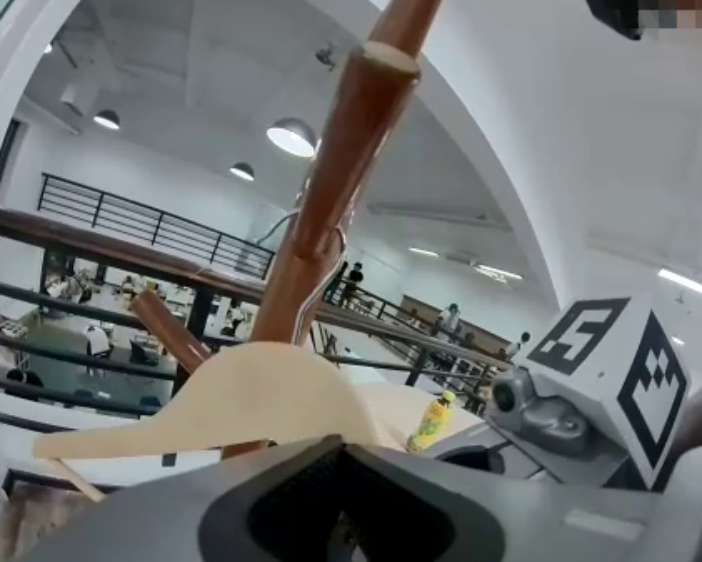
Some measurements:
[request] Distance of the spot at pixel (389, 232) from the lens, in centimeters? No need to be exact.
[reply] 715 centimeters
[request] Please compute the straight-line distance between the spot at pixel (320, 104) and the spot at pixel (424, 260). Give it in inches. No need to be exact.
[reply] 194 inches
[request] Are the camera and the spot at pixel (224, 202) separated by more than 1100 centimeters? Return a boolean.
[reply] false
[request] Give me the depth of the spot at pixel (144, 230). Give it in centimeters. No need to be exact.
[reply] 515 centimeters
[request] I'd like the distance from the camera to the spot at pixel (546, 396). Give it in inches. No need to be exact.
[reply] 4 inches
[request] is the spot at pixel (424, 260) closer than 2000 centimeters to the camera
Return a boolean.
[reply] true
